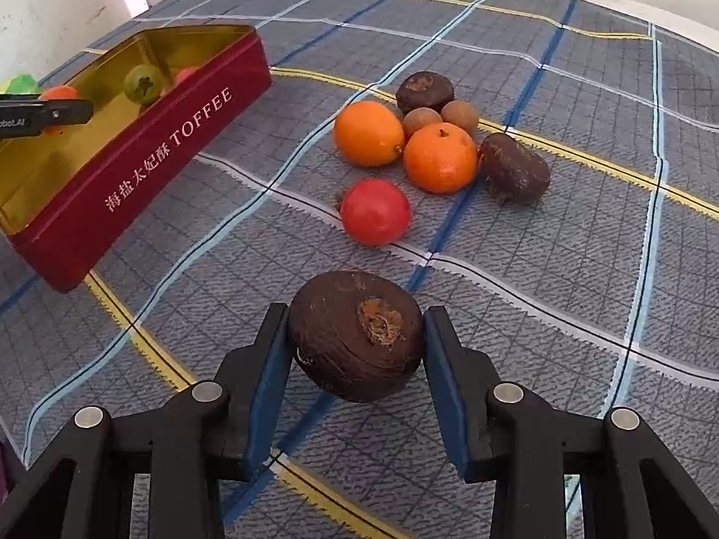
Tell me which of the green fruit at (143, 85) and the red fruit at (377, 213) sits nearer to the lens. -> the red fruit
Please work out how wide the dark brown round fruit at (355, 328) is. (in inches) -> 1.4 inches
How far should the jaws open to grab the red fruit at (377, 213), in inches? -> 1.2 inches
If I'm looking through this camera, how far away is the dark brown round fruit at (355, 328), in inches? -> 4.0 inches
